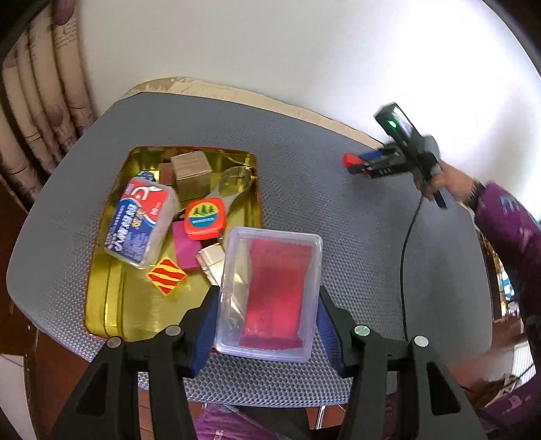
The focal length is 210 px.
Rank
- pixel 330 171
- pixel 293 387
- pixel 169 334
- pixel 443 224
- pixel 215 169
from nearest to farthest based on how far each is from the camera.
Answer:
pixel 169 334
pixel 293 387
pixel 215 169
pixel 330 171
pixel 443 224

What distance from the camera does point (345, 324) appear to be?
0.257 ft

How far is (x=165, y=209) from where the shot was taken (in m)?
0.19

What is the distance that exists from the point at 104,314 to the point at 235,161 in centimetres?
24.9

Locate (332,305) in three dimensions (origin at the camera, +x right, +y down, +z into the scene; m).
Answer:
(0.031, 0.041, 0.093)

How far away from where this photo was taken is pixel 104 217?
0.554ft

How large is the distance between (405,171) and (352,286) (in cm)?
20.1

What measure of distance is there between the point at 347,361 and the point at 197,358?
57 millimetres

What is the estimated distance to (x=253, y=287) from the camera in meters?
0.11

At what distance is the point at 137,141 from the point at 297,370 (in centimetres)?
41.7

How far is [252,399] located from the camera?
0.16 m

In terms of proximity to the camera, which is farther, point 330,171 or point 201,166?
point 330,171

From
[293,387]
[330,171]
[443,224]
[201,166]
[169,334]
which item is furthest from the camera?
[443,224]

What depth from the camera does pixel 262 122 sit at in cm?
39.2

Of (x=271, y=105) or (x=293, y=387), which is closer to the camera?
(x=293, y=387)

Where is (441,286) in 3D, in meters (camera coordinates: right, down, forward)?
(0.359, 0.131, 0.309)

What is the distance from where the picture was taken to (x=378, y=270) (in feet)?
0.93

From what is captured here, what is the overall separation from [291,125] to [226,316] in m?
0.41

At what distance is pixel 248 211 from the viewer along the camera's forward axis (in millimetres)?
262

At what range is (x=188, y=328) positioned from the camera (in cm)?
7.4

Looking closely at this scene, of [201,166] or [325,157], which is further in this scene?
[325,157]

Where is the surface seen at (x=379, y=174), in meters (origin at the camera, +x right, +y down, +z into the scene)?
(0.182, -0.078, 0.309)

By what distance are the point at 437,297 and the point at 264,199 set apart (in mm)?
384
